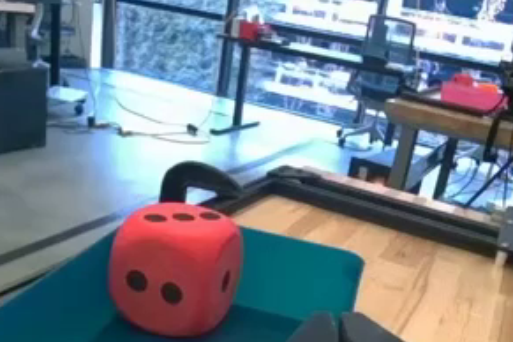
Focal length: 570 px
Q: Is the width of the red die above 4 cm?
A: yes
